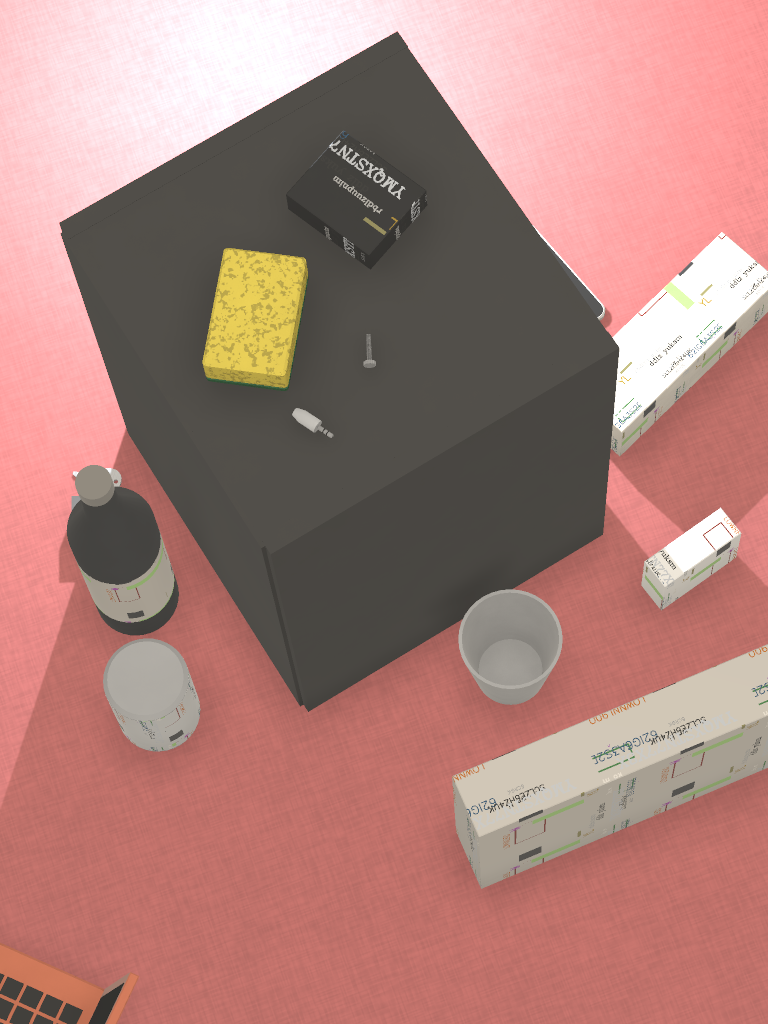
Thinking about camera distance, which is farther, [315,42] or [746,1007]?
[315,42]

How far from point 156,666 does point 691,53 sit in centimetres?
81.2

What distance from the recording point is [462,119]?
285.8 centimetres

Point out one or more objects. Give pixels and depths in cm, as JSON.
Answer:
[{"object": "can", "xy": [152, 694], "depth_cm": 256.5}, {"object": "cup", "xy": [510, 644], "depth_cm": 267.8}]

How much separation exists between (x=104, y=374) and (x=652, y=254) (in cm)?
52.5

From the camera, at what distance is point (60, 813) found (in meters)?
2.65

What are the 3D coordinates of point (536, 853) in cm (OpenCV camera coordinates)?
(13.1, 29.3, 256.8)

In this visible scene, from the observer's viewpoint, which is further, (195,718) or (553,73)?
(553,73)

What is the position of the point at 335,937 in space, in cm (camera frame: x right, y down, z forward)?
(-4.2, 37.0, 260.0)

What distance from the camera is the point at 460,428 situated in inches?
89.78

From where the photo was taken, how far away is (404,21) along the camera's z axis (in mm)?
2895

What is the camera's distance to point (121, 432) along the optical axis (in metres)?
2.77

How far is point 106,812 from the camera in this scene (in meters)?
2.65

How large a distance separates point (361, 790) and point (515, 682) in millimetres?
168

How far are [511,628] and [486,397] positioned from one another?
0.42 m

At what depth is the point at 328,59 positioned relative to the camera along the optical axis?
288.5 cm

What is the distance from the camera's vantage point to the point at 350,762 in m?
2.65

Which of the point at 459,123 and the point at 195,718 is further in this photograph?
the point at 195,718
